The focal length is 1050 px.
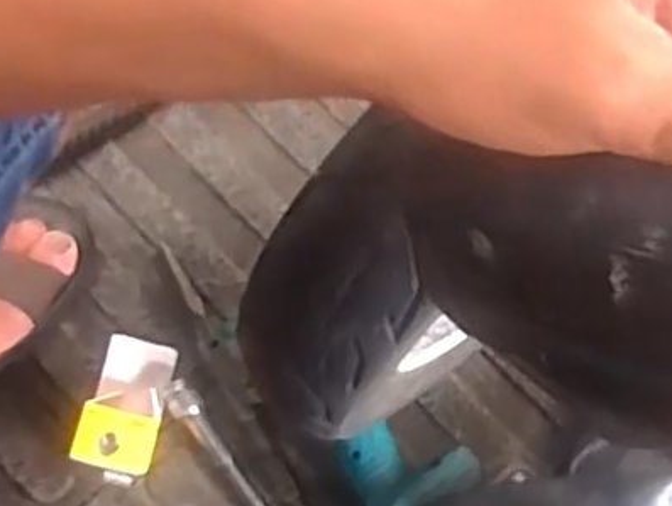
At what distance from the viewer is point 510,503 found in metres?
0.621

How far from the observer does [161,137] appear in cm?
79.2

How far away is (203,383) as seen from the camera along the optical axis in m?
0.743

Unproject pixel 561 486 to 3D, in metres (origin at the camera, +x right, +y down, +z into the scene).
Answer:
(0.136, 0.141, 0.623)

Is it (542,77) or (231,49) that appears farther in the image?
(231,49)

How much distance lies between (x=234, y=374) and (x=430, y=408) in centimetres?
14.4

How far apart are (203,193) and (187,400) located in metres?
0.154

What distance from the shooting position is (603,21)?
0.721ft

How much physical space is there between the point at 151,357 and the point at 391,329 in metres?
0.354

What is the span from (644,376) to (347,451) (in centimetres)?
42.7

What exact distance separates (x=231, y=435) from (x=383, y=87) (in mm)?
517

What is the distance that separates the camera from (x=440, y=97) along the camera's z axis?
239 mm

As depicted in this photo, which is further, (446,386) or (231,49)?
(446,386)

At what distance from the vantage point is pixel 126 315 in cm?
76.7

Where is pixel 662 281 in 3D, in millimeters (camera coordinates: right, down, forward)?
(79, 7, 251)

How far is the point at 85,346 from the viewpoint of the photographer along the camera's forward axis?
2.493 ft

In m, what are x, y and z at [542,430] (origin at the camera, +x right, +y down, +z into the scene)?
(0.148, 0.127, 0.741)

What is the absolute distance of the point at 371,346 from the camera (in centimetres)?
44.3

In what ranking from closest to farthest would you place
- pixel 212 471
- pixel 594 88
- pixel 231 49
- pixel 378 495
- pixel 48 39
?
pixel 594 88, pixel 231 49, pixel 48 39, pixel 378 495, pixel 212 471

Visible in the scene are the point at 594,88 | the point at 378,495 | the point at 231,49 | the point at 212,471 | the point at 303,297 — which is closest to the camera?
the point at 594,88

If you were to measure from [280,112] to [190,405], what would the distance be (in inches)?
8.83

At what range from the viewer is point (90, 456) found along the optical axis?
2.255 ft

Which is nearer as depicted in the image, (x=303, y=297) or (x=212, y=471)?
(x=303, y=297)
